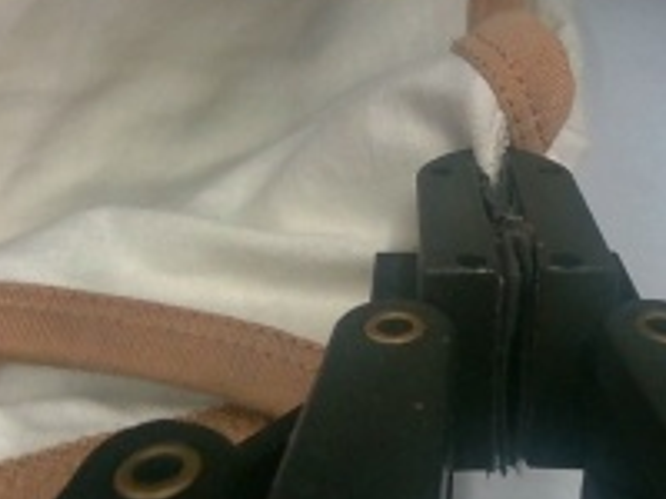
the surface at (224, 51) observed depth: 18.0 centimetres
foreground pick, the surface at (657, 231) vs the surface at (134, 161): the surface at (657, 231)
estimated depth of the surface at (281, 307): 11.5 centimetres
